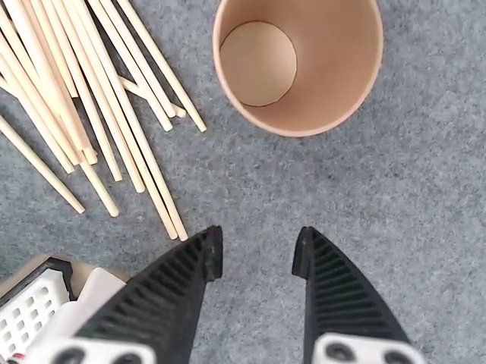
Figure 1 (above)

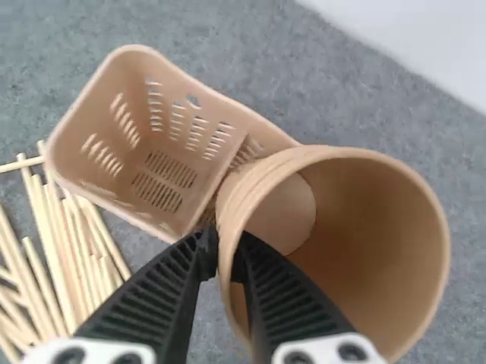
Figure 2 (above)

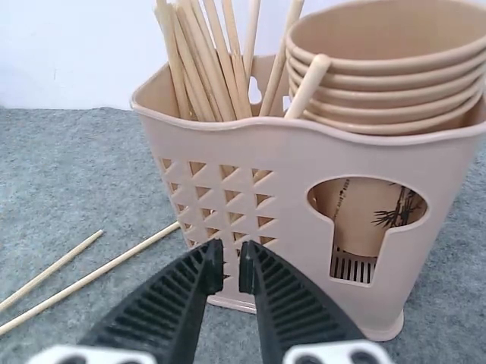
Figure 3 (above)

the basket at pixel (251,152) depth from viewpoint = 5.8 in
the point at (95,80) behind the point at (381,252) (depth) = 12.3 in
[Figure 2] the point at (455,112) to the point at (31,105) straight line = 17.7 in
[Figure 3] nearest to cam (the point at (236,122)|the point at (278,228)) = The point at (236,122)
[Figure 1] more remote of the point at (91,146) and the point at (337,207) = The point at (337,207)
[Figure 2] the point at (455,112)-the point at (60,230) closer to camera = The point at (60,230)
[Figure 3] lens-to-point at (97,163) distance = 15.9 in
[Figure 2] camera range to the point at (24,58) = 11.7 in
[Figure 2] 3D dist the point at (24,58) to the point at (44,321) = 8.7 in
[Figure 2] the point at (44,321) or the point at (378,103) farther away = The point at (378,103)
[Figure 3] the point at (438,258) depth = 10.4 in
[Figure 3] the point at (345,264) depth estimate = 7.8 in
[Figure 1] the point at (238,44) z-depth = 8.8 in
